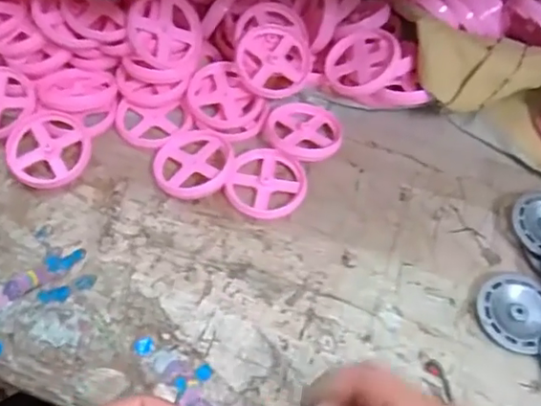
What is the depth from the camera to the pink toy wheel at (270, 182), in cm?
45.4
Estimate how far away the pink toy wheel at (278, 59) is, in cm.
49.0
